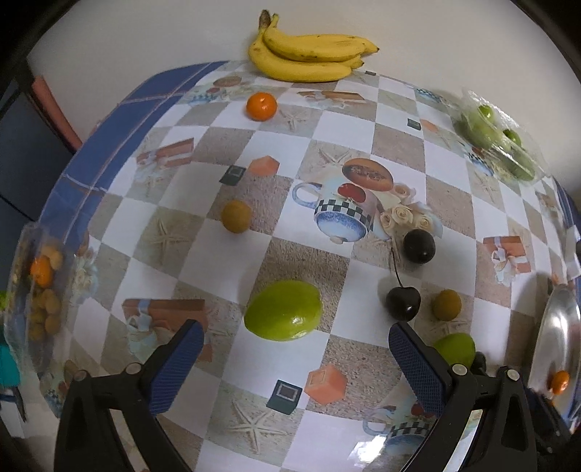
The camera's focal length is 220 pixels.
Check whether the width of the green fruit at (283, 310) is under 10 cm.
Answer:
Yep
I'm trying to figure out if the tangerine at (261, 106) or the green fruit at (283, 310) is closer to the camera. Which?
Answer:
That's the green fruit.
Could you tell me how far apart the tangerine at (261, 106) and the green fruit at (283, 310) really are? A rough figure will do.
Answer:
Straight line: 22 cm.
